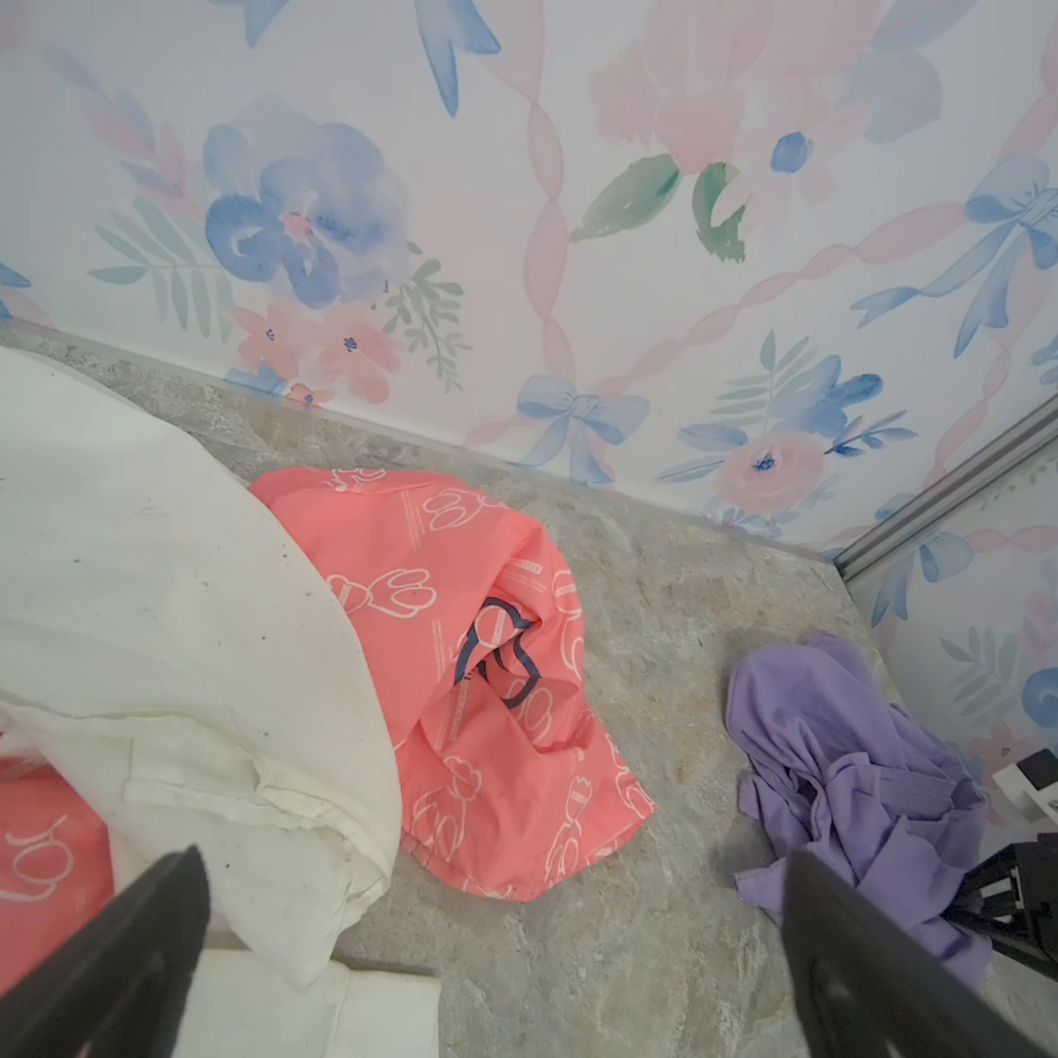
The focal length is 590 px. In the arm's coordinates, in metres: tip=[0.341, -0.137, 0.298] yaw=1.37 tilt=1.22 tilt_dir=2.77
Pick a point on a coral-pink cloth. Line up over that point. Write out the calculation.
Coral-pink cloth: at (446, 575)
Where the gripper would land: (246, 1025)
Error right in the picture ≈ 0.054 m
Error up in the picture ≈ 0.196 m
Picture right, in the arm's axes = (cos(yaw), sin(yaw)) = (cos(1.37), sin(1.37)) = (0.199, 0.980)
Picture up, in the arm's axes = (-sin(yaw), cos(yaw)) = (-0.980, 0.199)
Move = error right × picture right + error up × picture up = 0.054 × (0.199, 0.980) + 0.196 × (-0.980, 0.199) = (-0.181, 0.092) m
Goal = tip + move = (0.341, -0.137) + (-0.181, 0.092) = (0.160, -0.045) m
Length of the move = √((-0.181)² + 0.092²) = 0.203 m
Already lined up (within 0.02 m)? 0.203 ≥ 0.02, so no
